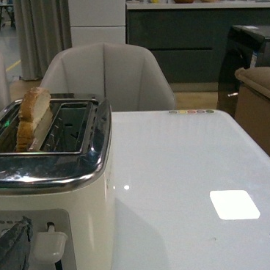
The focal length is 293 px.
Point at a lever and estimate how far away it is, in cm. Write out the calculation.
Pixel: (51, 244)
Opposite edges: (44, 264), (53, 228)
Size in pixels = √((53 − 44)² + (264 − 228)²) = 37 px
Real size ≈ 3.2 cm
Distance = focal length × real size ÷ size in pixels = 293 × 3.2 ÷ 37 = 25.3 cm
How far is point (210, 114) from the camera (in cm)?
84.6
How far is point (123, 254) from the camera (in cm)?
41.7
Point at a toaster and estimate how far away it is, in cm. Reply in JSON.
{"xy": [38, 197], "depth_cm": 25.3}
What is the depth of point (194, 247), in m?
0.428
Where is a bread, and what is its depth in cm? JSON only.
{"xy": [32, 117], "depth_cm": 32.8}
